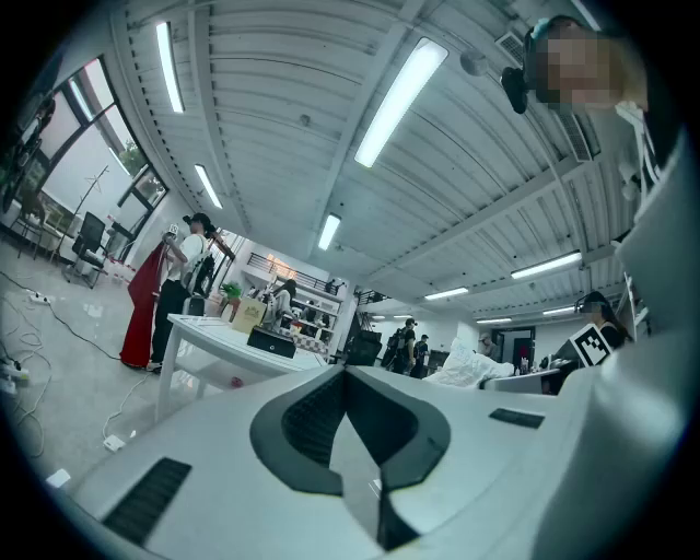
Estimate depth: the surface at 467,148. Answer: Roughly 48.9 in.
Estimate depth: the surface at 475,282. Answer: Roughly 141.4 in.
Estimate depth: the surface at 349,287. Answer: Roughly 191.5 in.
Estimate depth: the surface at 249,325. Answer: Roughly 37.6 in.
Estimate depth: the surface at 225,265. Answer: Roughly 228.1 in.
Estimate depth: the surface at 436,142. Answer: Roughly 52.2 in.
